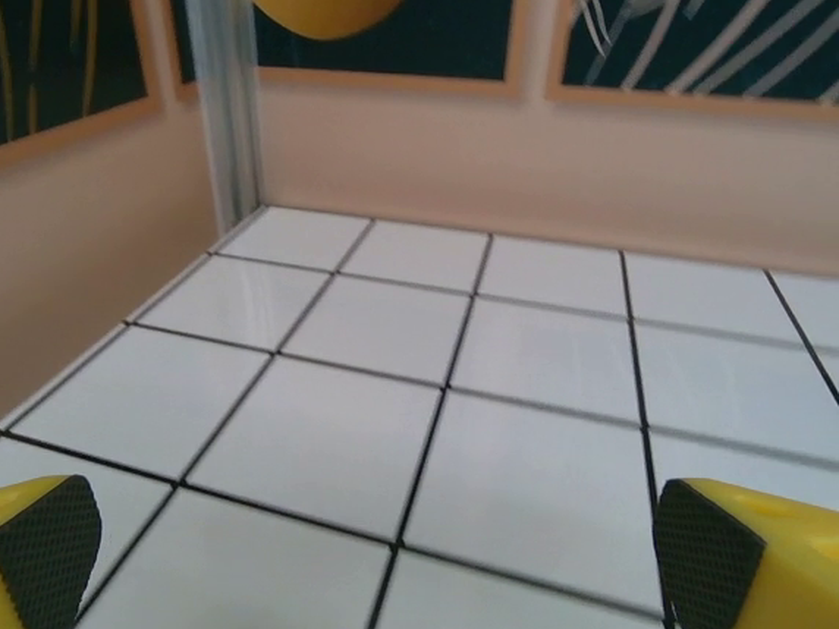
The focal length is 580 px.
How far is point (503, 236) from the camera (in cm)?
47.0
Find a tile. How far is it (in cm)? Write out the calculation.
Location: (321, 443)
Edges: (238, 414), (415, 464)
Apparent span = √((415 − 238)² + (464 − 414)²) = 184 px
Physical span ≈ 9.3 cm
Distance from the camera = focal length × physical span / apparent span = 580 × 9.3 / 184 = 29.3 cm
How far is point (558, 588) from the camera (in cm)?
21.3
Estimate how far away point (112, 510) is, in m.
0.242
